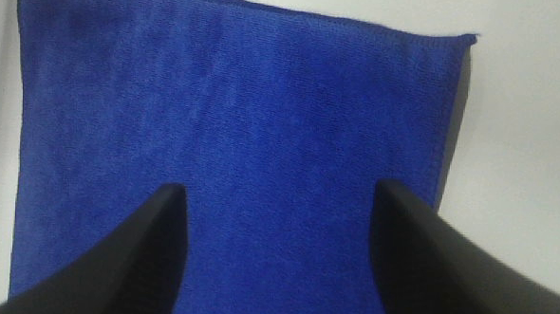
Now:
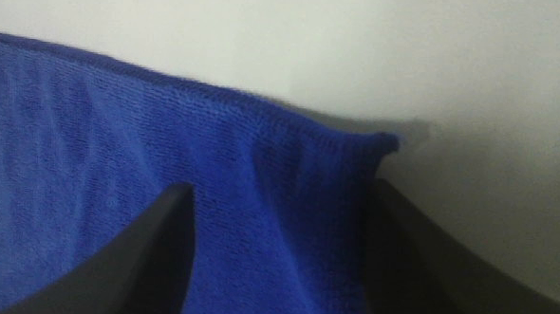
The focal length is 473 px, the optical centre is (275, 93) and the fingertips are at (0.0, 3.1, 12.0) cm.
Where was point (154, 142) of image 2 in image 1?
[284, 52]
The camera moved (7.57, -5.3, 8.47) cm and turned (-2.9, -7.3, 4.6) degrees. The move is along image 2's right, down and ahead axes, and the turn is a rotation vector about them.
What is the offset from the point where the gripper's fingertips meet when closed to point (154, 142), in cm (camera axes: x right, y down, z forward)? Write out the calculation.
In image 1: (284, 52)
Lens distortion: small
Without the rotation = (284, 52) rotated by (2.9, 7.3, -4.6) degrees = (341, 24)
Parallax in x = 341 - 154 = 187 px
Pixels from centre = 341 - 275 = 66 px
Depth = (focal length * move right - pixels from centre * move ahead) / parallax = (473 * 7.57 - 66 * 8.47) / 187 = (3580.61 - 559.02) / 187 = 3021.59 / 187 = 16.2 cm
Right of the camera = (x - centre x) * depth / focal length = (154 - 275) * 16.2 / 473 = -4.1 cm
Down from the camera = (y - centre y) * depth / focal length = (142 - 93) * 16.2 / 473 = 1.7 cm
From the fingertips = (right, down, depth) - fingertips = (-4.1, 1.7, 16.2) - (0.0, 3.1, 12.0) = (-4.1, -1.4, 4.2) cm
Between the fingers? no
